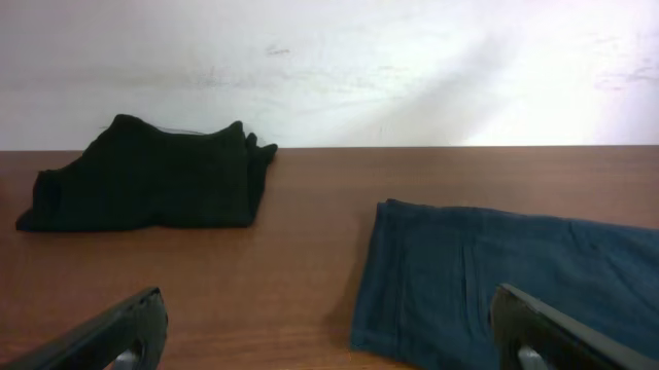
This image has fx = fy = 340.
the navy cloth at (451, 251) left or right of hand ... right
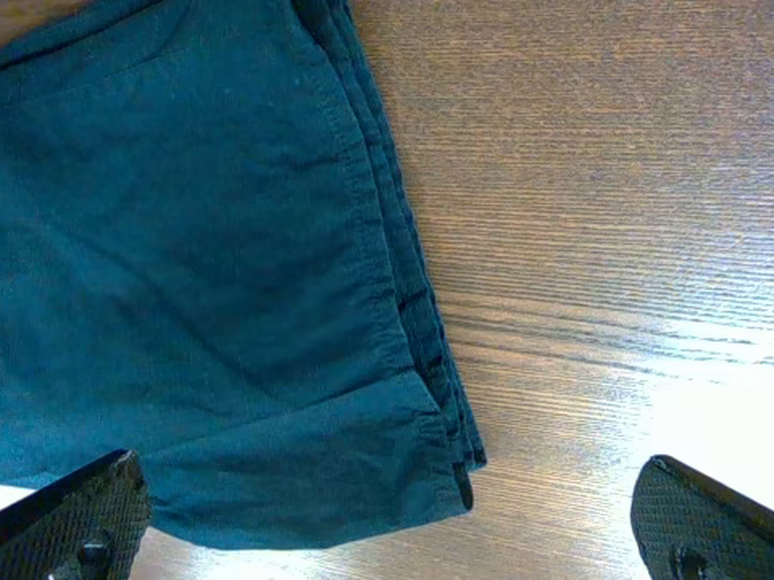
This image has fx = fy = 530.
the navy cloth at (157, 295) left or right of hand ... left
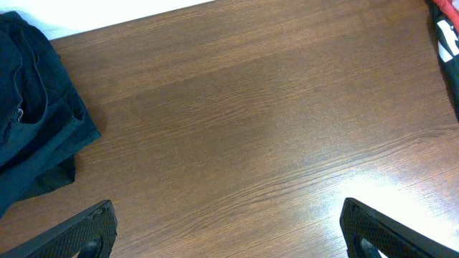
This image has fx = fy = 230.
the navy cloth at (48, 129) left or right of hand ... left
